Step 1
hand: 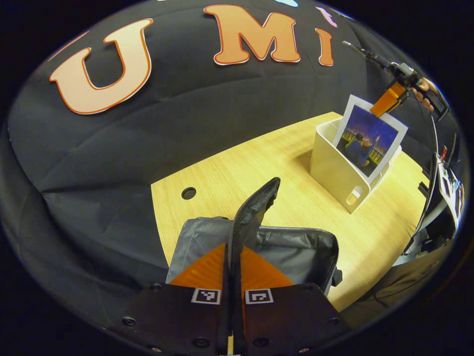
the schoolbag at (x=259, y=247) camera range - 36.7 centimeters
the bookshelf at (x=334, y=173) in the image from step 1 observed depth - 42.1 centimeters
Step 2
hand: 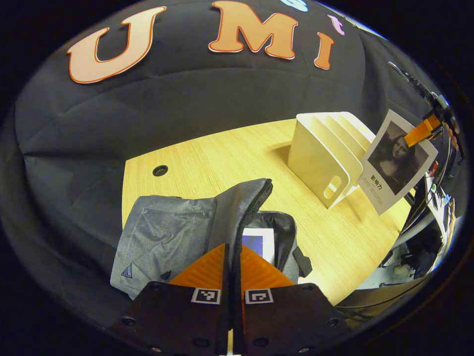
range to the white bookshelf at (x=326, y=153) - 35.4 centimeters
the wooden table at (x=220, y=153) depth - 57.8 centimeters
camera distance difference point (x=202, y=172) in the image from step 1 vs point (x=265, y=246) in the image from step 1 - 25.3 centimeters
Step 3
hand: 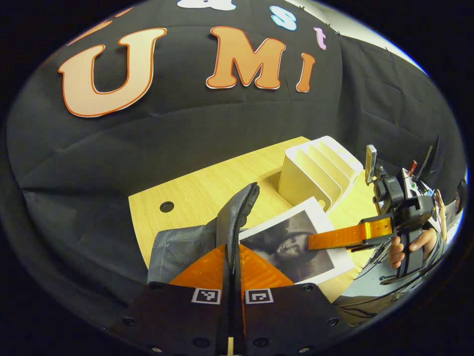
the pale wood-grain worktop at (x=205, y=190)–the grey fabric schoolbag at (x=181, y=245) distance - 28.3 centimeters
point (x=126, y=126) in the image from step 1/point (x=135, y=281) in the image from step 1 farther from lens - Point (x=135, y=281) in the image from step 1
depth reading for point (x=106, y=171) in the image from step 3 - 43.7 centimeters
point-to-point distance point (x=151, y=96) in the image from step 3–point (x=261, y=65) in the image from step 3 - 44.6 centimeters
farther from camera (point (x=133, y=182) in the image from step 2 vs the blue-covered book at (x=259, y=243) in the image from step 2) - Point (x=133, y=182) in the image from step 2
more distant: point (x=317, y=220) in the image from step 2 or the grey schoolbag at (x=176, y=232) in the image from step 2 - Point (x=317, y=220) in the image from step 2
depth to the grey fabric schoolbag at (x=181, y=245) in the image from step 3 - 39.0 centimeters
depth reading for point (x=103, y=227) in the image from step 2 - 49.2 centimeters
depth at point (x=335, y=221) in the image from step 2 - 38.3 centimeters
